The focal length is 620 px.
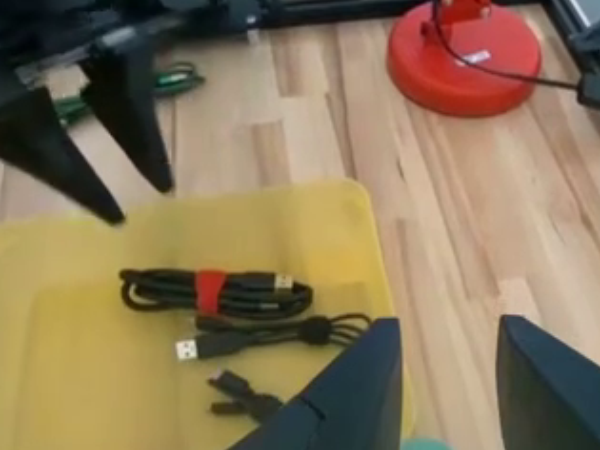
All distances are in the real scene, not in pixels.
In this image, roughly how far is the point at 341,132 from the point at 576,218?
0.21 m

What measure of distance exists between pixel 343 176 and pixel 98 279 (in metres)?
0.20

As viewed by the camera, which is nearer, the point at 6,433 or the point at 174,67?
the point at 6,433

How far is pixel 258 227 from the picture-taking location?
456 millimetres

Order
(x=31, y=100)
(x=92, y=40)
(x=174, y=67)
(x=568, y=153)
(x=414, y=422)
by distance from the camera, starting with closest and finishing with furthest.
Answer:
1. (x=31, y=100)
2. (x=92, y=40)
3. (x=414, y=422)
4. (x=568, y=153)
5. (x=174, y=67)

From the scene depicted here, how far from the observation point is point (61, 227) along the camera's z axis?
1.420 ft

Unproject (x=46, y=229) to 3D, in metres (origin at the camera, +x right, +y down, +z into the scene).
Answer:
(-0.162, 0.003, 0.432)

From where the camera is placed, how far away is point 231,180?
1.722ft

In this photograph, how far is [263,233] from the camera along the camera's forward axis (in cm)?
46.0

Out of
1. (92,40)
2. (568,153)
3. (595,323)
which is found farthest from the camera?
(568,153)

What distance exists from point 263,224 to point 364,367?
14.73 inches

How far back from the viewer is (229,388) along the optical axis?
16.04 inches

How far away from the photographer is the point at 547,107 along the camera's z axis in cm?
55.0

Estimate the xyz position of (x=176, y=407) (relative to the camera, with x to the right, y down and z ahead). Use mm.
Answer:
(-78, 118, 413)

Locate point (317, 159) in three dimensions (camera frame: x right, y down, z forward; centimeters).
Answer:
(1.7, -5.6, 53.2)

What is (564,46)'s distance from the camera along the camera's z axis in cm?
59.3

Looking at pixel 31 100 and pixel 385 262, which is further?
pixel 385 262

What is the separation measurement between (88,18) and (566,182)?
37.9cm

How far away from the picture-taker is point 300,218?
45.2cm

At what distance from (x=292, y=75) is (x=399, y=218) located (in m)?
0.19

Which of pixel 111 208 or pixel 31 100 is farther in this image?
pixel 111 208

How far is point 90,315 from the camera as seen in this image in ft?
1.50

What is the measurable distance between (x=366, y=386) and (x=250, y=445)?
0.72 inches
